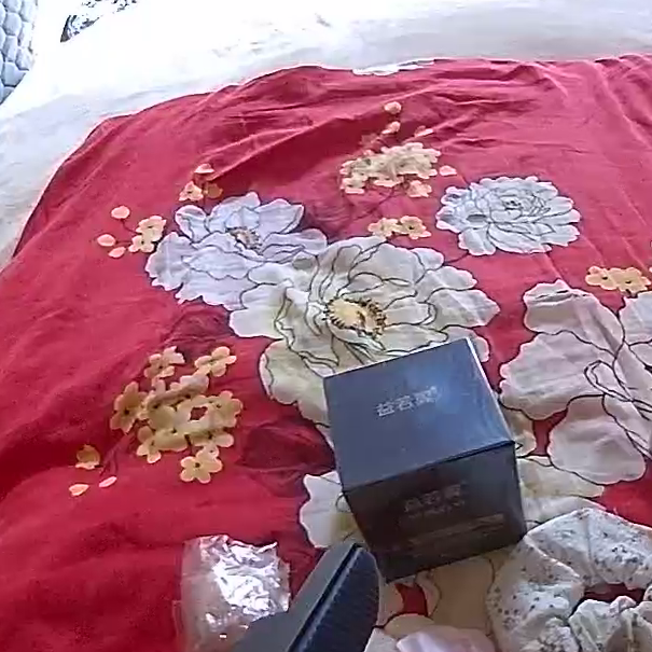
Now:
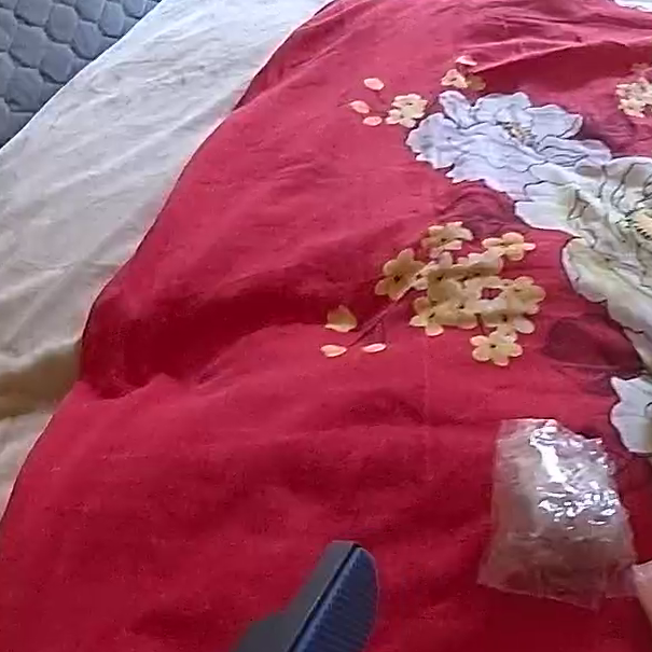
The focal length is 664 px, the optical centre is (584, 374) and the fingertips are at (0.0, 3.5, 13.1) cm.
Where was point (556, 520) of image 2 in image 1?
[214, 631]
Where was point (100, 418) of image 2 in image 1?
out of view
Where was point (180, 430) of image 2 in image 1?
out of view
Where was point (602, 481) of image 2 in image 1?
[268, 586]
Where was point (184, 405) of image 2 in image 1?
out of view
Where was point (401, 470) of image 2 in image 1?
[125, 594]
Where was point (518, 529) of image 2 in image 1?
[191, 642]
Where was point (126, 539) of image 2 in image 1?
out of view
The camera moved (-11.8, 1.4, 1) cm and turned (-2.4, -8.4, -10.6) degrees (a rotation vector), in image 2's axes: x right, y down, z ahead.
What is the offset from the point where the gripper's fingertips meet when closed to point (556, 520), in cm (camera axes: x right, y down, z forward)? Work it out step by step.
In image 1: (214, 631)
Lens distortion: too large to triangulate
Estimated depth ≈ 23.4 cm
Right of the camera = (x − centre x) × depth / focal length = (556 − 584) × 23.4 / 664 = -1.0 cm
Down from the camera = (y − centre y) × depth / focal length = (520 − 374) × 23.4 / 664 = 5.1 cm
From the fingertips = (right, down, depth) − fingertips = (-1.0, 5.1, 23.4) − (0.0, 3.5, 13.1) = (-1.0, 1.6, 10.3) cm
If I closed now, would that point be between the fingertips? no
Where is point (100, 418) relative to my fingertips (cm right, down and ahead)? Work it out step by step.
In image 1: out of view, so can't triangulate
Estimated depth ≈ 25.6 cm
Right of the camera ≈ -23.2 cm
Down from the camera ≈ 2.1 cm
From the fingertips = (right, down, depth) − fingertips = (-23.2, 2.1, 25.6) − (0.0, 3.5, 13.1) = (-23.2, -1.4, 12.5) cm
If I closed now, would that point be between the fingertips? no
